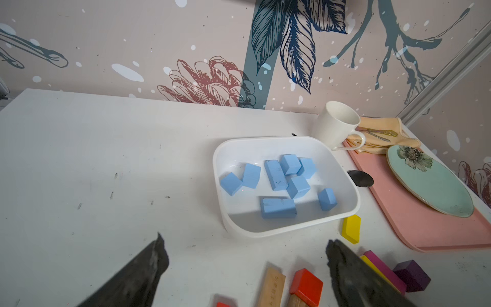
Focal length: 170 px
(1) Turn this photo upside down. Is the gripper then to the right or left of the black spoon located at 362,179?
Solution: right
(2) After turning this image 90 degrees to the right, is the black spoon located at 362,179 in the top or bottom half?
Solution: bottom
